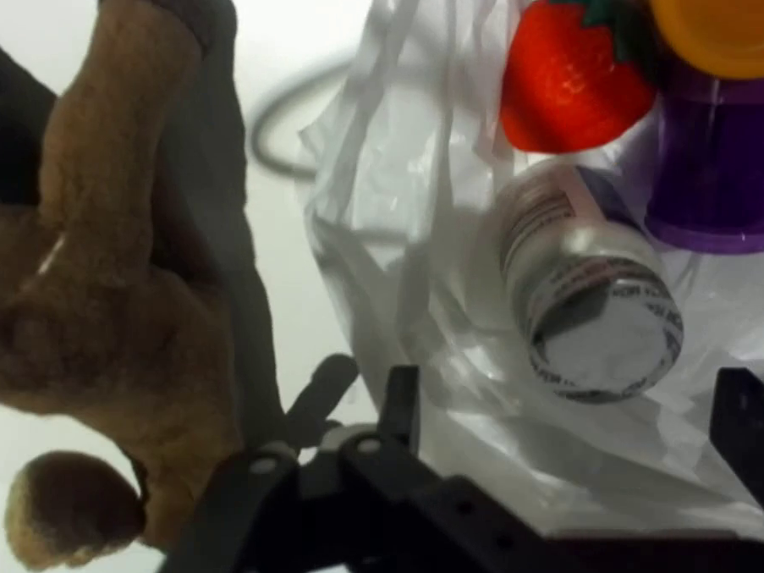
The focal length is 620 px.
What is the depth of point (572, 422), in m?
0.190
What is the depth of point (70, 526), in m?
0.199
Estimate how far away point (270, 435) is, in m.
0.288
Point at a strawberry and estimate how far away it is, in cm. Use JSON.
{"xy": [576, 98], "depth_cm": 17.0}
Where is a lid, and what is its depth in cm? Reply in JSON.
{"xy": [745, 39], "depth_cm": 14.7}
